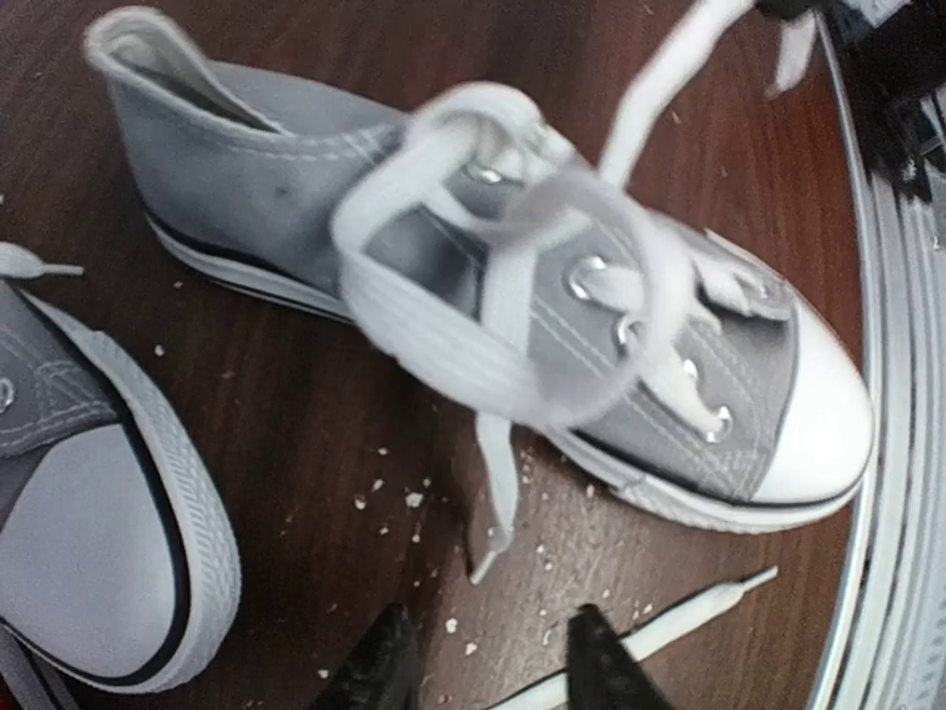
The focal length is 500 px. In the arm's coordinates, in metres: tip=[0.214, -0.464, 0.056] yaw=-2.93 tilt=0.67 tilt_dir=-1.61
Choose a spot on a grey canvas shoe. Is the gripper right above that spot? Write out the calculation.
Grey canvas shoe: pixel (615, 332)
Going straight down, the gripper lands at: (461, 583)
Offset right in the image: about 0.025 m
Offset up in the image: about 0.062 m
Image right, in the arm's axes = (cos(yaw), sin(yaw)) = (cos(-2.93), sin(-2.93)) = (-0.978, -0.210)
Image up, in the arm's axes = (-sin(yaw), cos(yaw)) = (0.210, -0.978)
Move = offset right * image right + offset up * image up = 0.025 * (-0.978, -0.210) + 0.062 * (0.210, -0.978) = (-0.011, -0.066) m
New position = tip + move = (0.214, -0.464) + (-0.011, -0.066) = (0.203, -0.530) m
Length of the move = sqrt((-0.011)^2 + (-0.066)^2) = 0.067 m
Lined up (within 0.02 m)? 0.067 >= 0.02, so no
